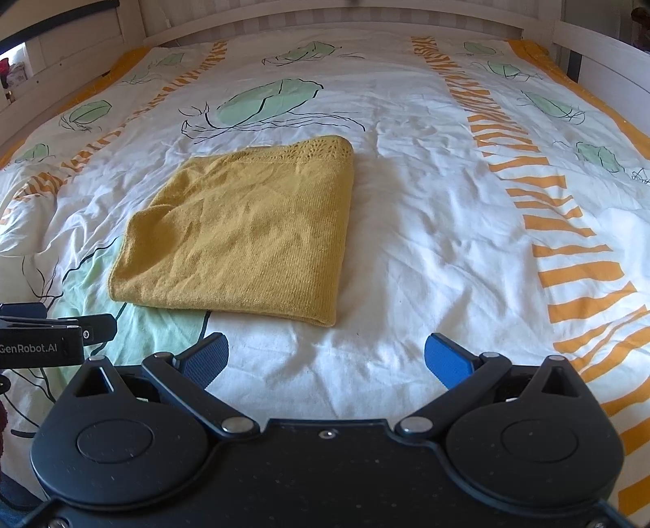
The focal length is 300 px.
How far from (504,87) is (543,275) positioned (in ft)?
1.921

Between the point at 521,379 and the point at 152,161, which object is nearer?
the point at 521,379

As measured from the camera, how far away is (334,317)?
19.1 cm

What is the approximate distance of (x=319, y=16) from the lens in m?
0.950

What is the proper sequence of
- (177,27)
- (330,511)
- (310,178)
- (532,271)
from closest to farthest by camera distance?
(330,511)
(532,271)
(310,178)
(177,27)

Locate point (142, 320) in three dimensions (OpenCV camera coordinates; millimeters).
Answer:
(-152, 44, 211)

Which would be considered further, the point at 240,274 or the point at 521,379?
the point at 240,274

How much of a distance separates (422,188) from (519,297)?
14.6 cm

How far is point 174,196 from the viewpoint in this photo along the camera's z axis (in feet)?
0.906

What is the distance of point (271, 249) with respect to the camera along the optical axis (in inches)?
8.34

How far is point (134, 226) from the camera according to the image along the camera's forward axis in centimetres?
22.5

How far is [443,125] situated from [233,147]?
31.1cm

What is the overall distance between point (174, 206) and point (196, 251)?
0.077 metres

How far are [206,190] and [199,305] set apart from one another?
0.141 metres

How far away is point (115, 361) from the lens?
0.188 metres

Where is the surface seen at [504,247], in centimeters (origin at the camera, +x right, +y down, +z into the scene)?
(14.6, -1.6, 22.1)

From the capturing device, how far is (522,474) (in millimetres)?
36

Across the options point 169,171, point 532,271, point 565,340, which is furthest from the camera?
point 169,171

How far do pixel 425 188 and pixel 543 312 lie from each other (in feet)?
0.543

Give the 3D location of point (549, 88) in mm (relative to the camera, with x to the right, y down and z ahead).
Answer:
(584, -471, 536)

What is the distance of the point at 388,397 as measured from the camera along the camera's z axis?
16.0cm

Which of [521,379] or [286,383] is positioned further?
[286,383]

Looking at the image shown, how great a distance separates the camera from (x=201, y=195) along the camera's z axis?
0.273m
